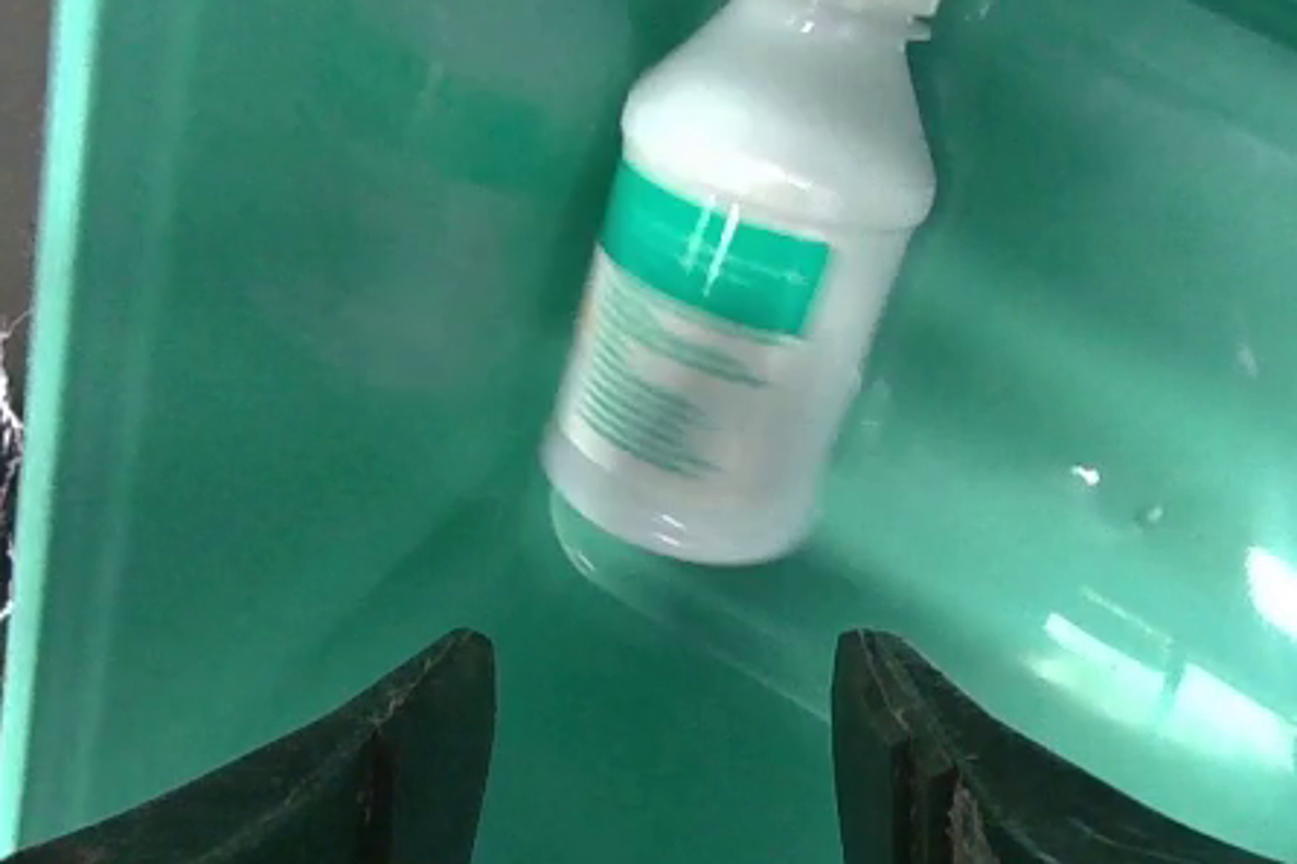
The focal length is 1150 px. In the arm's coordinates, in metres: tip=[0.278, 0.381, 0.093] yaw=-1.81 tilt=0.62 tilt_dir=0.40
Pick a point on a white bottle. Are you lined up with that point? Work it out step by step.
White bottle: at (775, 176)
Where the gripper would land if lowered vertically: (757, 544)
Error right in the image ~ 0.003 m
Error up in the image ~ 0.057 m
Image right, in the arm's axes = (cos(yaw), sin(yaw)) = (cos(-1.81), sin(-1.81)) = (-0.237, -0.972)
Image up, in the arm's axes = (-sin(yaw), cos(yaw)) = (0.972, -0.237)
Move = error right * image right + error up * image up = 0.003 * (-0.237, -0.972) + 0.057 * (0.972, -0.237) = (0.055, -0.016) m
Goal = tip + move = (0.278, 0.381) + (0.055, -0.016) = (0.333, 0.365) m
Length of the move = sqrt(0.055**2 + (-0.016)**2) = 0.057 m
Lined up (within 0.02 m)? 0.057 >= 0.02, so no
